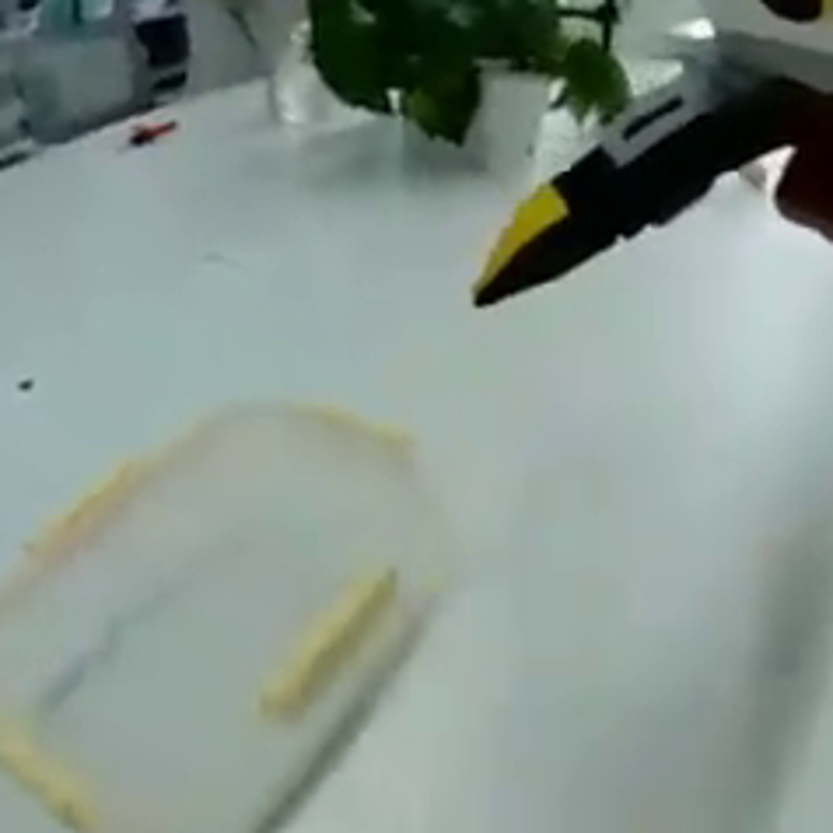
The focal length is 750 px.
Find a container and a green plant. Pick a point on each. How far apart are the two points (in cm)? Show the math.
Container: pixel (187, 645), depth ≈ 29.8 cm
Green plant: pixel (407, 19), depth ≈ 63.4 cm
Gap across the image ≈ 56.1 cm
Depth gap = 63.4 - 29.8 = 33.6 cm
Straight-line distance = sqrt(gap across the image^2 + depth gap^2) = sqrt(56.1^2 + 33.6^2) = 65.4 cm
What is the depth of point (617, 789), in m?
0.252
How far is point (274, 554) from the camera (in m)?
0.337
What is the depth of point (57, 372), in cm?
45.6
